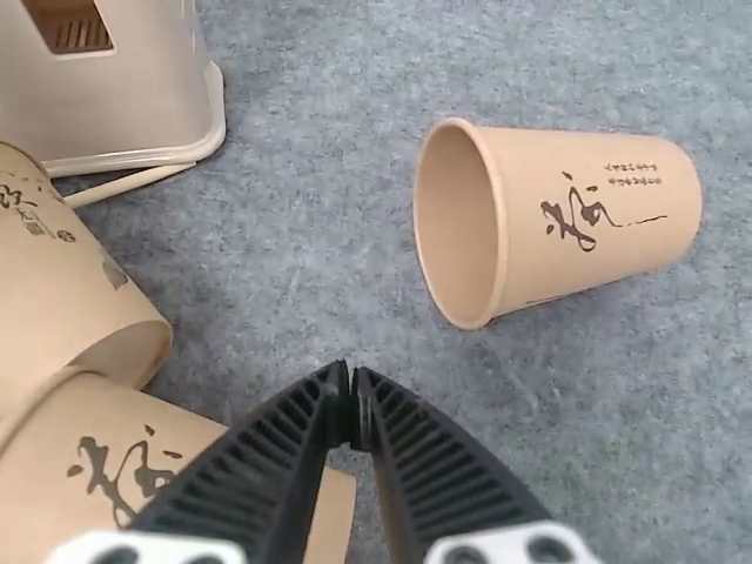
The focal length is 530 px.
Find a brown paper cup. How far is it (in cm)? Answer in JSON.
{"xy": [531, 217], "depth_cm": 15.3}
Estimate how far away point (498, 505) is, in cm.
8.5
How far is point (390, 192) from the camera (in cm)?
23.4
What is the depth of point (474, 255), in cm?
21.0
